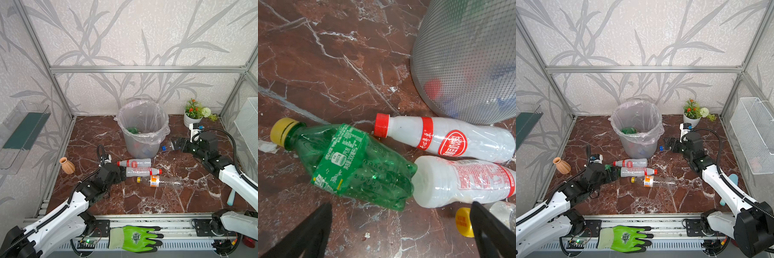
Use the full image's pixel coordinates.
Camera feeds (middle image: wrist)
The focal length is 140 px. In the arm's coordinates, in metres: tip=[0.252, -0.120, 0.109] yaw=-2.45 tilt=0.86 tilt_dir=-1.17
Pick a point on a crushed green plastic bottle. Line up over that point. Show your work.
Crushed green plastic bottle: at (360, 165)
Going straight down, the gripper lands at: (380, 202)
Gap right in the image ~ -0.023 m
Gap up in the image ~ 0.035 m
Image right, in the arm's axes = (cos(yaw), sin(yaw)) = (cos(-2.45), sin(-2.45)) = (-0.770, -0.638)
Image up, in the arm's axes = (-sin(yaw), cos(yaw)) = (0.638, -0.770)
Move = gap right * image right + gap up * image up = -0.023 * (-0.770, -0.638) + 0.035 * (0.638, -0.770) = (0.040, -0.012) m
New position = tip + move = (0.252, -0.120) + (0.040, -0.012) = (0.292, -0.132) m
Length of the move = sqrt(0.040**2 + (-0.012)**2) = 0.042 m
Lined up to begin with (within 0.02 m)? 0.042 >= 0.02, so no
